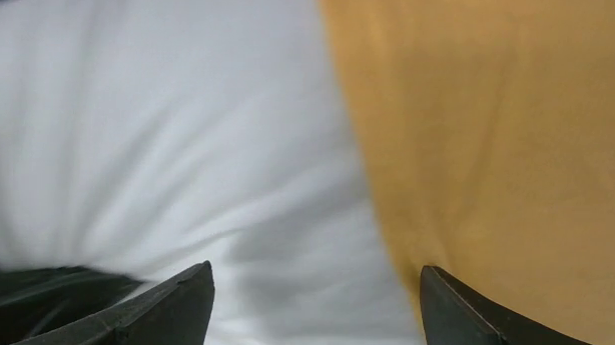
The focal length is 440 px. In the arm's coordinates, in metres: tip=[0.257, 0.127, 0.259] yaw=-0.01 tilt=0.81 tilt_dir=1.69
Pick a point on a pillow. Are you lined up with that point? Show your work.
Pillow: pixel (129, 139)
Going straight down, the gripper lands at: (331, 258)
Error right in the picture ≈ -0.086 m
Error up in the picture ≈ 0.050 m
Picture right, in the arm's axes = (cos(yaw), sin(yaw)) = (cos(-0.01), sin(-0.01)) = (1.000, -0.010)
Picture up, in the arm's axes = (-sin(yaw), cos(yaw)) = (0.010, 1.000)
Move = error right · picture right + error up · picture up = -0.086 · (1.000, -0.010) + 0.050 · (0.010, 1.000) = (-0.085, 0.051) m
Goal = tip + move = (0.257, 0.127) + (-0.085, 0.051) = (0.172, 0.178) m
Length of the move = √((-0.085)² + 0.051²) = 0.099 m
Lined up (within 0.02 m)? 0.099 ≥ 0.02, so no
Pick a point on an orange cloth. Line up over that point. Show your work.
Orange cloth: pixel (548, 96)
Going straight down, the gripper lands at: (331, 258)
Error right in the picture ≈ 0.084 m
Error up in the picture ≈ 0.065 m
Picture right, in the arm's axes = (cos(yaw), sin(yaw)) = (cos(-0.01), sin(-0.01)) = (1.000, -0.010)
Picture up, in the arm's axes = (-sin(yaw), cos(yaw)) = (0.010, 1.000)
Move = error right · picture right + error up · picture up = 0.084 · (1.000, -0.010) + 0.065 · (0.010, 1.000) = (0.085, 0.064) m
Goal = tip + move = (0.257, 0.127) + (0.085, 0.064) = (0.342, 0.191) m
Length of the move = √(0.085² + 0.064²) = 0.106 m
Already lined up (within 0.02 m)? 0.106 ≥ 0.02, so no
